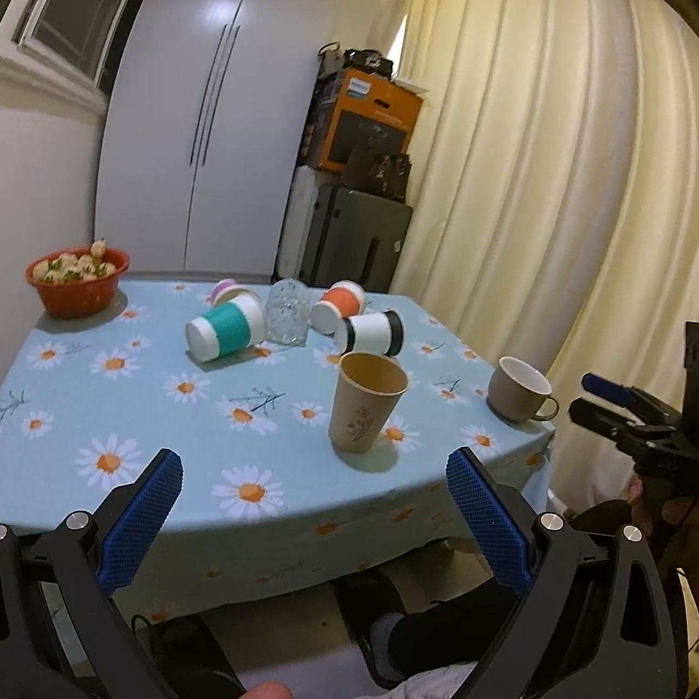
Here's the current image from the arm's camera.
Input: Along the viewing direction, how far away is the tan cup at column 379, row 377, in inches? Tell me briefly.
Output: The depth of the tan cup at column 379, row 377 is 13.4in.
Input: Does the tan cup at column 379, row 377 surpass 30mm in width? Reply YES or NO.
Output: YES
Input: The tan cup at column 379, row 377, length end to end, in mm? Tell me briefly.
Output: Judging from the image, the tan cup at column 379, row 377 is about 102mm long.
